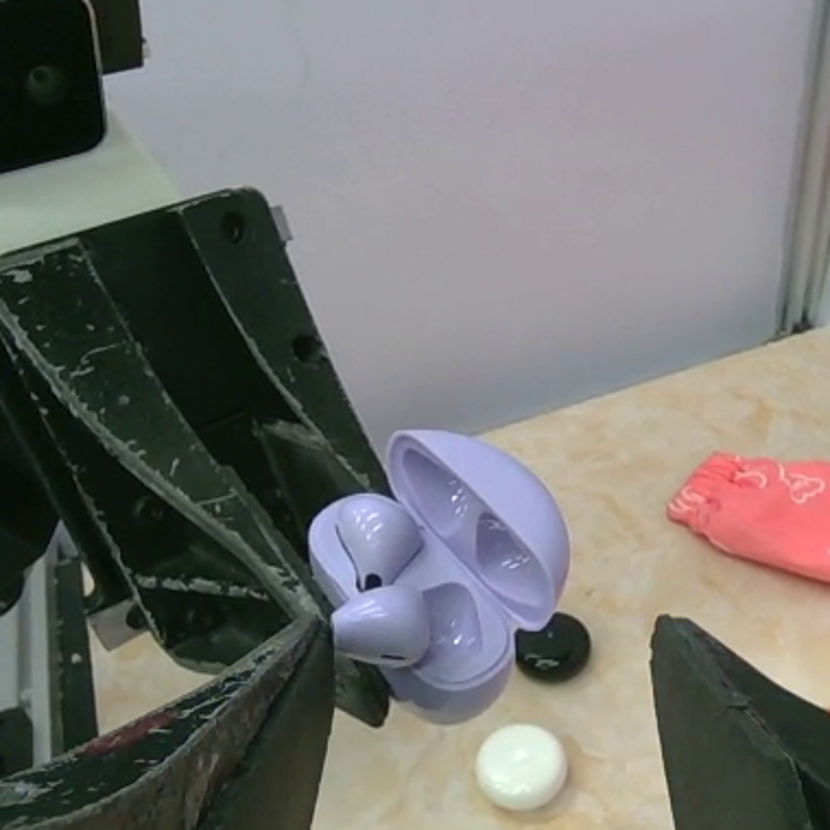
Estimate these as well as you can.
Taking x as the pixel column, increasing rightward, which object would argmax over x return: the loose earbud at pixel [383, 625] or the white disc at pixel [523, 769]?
the white disc
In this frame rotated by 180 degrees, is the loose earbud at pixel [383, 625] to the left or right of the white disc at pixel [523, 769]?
right
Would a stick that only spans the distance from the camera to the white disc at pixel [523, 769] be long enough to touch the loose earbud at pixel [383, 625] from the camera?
yes
